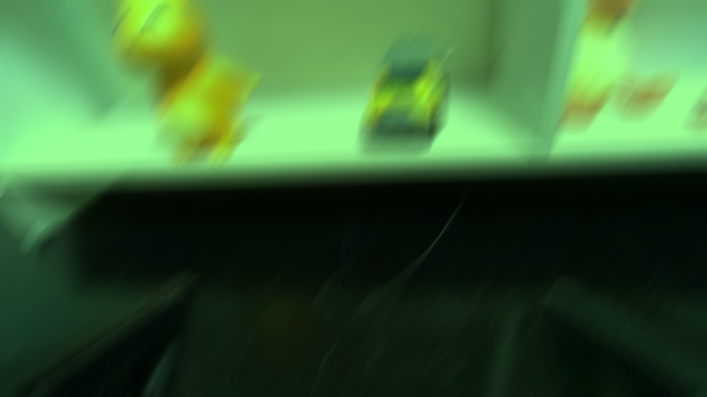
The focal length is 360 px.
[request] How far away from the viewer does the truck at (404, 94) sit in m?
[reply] 0.29 m, roughly.
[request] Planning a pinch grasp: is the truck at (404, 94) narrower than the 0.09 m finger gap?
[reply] Yes
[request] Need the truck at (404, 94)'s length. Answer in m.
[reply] Around 0.08 m long.
